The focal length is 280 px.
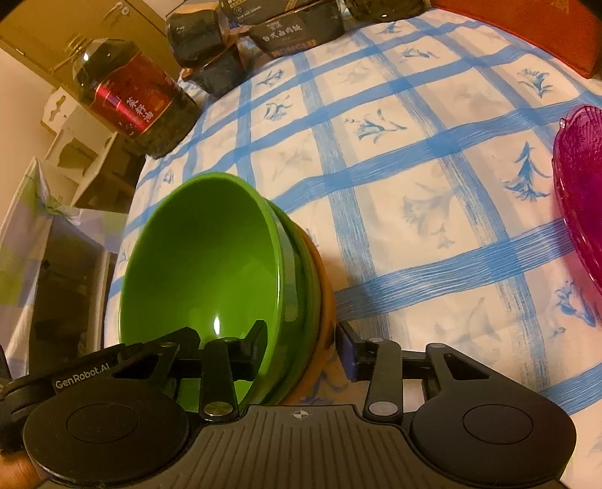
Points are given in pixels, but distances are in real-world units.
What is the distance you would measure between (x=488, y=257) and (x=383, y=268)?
0.277 feet

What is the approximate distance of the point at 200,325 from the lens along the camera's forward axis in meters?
0.190

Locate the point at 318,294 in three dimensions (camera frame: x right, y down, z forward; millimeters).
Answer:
(9, 15, 126)

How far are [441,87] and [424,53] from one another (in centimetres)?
8.8

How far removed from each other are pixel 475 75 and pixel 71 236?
3.845 ft

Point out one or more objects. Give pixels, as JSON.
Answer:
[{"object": "cloth-draped chair", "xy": [45, 233]}, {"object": "pink glass bowl", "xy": [581, 196]}]

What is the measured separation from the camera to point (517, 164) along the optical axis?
0.593 feet

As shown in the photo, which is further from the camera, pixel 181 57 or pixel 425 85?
pixel 181 57

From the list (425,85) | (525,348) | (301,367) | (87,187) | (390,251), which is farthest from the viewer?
(87,187)

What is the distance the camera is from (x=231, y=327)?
0.605ft

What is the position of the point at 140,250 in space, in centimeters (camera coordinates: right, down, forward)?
(-10.6, -0.7, 16.8)

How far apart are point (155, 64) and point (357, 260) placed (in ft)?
1.759

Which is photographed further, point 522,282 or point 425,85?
point 425,85

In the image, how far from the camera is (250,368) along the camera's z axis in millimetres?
97

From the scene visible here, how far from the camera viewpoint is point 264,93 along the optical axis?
0.407 metres

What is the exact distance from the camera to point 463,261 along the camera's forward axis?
0.184 meters

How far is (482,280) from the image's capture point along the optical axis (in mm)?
172

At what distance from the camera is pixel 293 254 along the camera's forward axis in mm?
117
